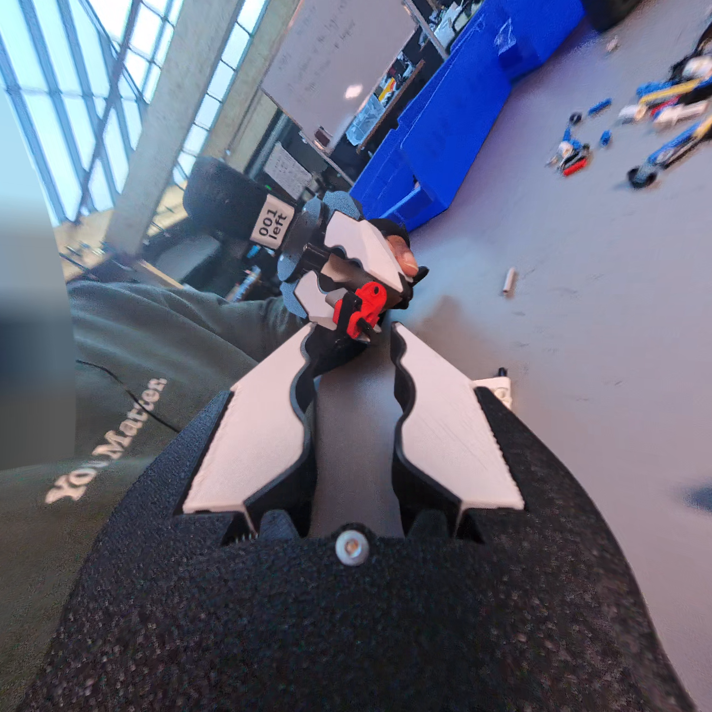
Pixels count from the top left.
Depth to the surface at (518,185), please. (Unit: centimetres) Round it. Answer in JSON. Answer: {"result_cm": 30}
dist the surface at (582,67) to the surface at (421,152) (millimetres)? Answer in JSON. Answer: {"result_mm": 185}
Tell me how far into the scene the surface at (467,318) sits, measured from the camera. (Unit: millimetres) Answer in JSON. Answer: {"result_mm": 249}
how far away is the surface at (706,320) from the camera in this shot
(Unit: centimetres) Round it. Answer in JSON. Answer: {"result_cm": 12}
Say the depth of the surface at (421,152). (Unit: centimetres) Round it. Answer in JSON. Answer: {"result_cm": 38}
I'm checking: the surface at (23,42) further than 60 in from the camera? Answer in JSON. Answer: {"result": true}
